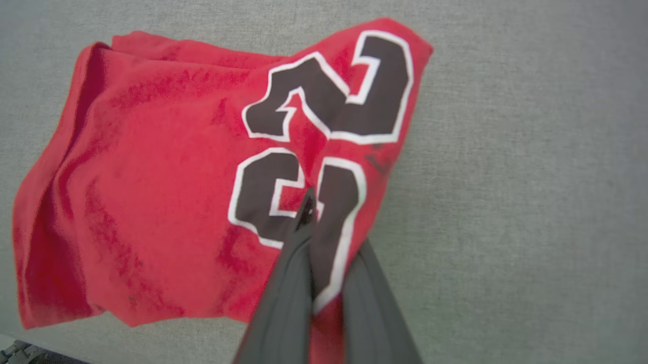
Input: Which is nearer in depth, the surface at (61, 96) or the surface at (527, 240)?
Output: Closer: the surface at (527, 240)
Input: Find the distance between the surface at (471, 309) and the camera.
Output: About 0.136 m.
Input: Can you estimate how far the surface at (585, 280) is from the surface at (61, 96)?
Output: The distance is about 0.374 m.
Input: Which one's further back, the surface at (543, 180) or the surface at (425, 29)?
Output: The surface at (425, 29).
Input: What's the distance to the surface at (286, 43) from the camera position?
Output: Roughly 0.167 m from the viewpoint.
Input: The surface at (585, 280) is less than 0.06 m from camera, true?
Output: No
